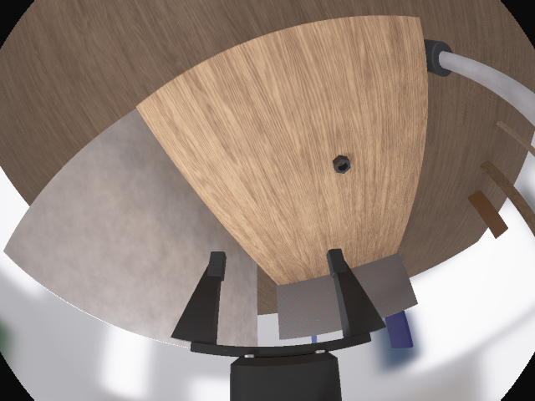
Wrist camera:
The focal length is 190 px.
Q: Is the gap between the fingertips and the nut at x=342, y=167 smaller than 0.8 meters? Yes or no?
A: Yes.
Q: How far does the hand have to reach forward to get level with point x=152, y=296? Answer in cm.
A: ~4.8 centimeters.
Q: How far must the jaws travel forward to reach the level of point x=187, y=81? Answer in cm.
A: ~31.0 centimeters.
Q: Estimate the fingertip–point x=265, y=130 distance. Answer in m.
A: ~0.315 meters.
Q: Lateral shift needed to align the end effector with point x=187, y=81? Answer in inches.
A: Left: 6.1 inches.
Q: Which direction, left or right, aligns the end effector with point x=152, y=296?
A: Left.
